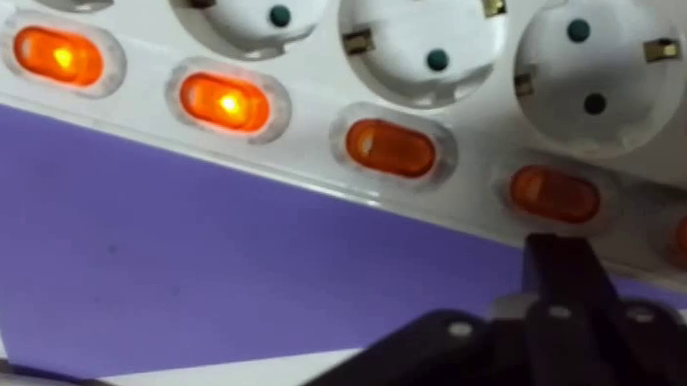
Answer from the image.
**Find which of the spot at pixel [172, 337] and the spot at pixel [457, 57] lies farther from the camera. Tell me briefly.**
Probably the spot at pixel [172, 337].

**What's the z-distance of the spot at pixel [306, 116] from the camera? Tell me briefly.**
Looks like 17.7 centimeters.

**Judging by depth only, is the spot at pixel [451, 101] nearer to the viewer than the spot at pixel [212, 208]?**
Yes

